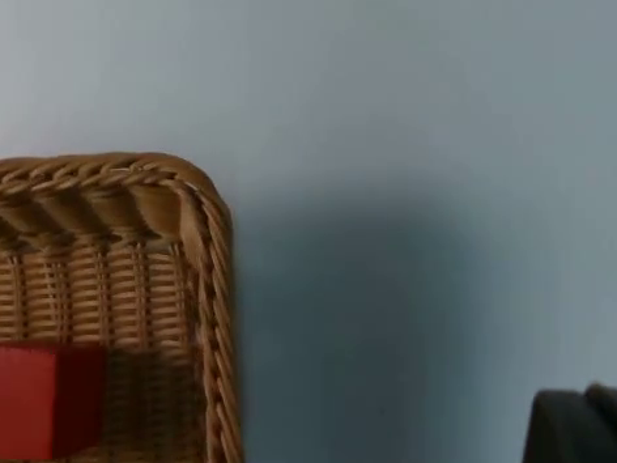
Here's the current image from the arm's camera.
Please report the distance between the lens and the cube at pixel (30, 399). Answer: Maybe 35.7 cm.
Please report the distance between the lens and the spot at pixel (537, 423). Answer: Maybe 11.8 cm.
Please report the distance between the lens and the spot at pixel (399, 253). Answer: Maybe 42.9 cm.
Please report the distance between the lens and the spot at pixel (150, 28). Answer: Maybe 46.9 cm.
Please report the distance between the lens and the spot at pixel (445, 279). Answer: Maybe 42.4 cm.
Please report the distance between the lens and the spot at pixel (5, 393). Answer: Maybe 35.9 cm.
